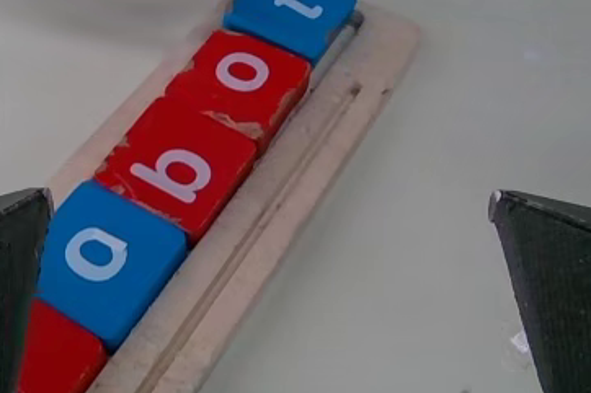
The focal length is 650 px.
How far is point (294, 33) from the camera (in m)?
0.188
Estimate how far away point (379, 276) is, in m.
0.154
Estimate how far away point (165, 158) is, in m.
0.161
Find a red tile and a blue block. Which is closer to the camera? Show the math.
Red tile: at (240, 80), depth ~ 17.7 cm
Blue block: at (113, 253), depth ~ 14.6 cm
Comparison: 14.6 < 17.7
Closer: blue block
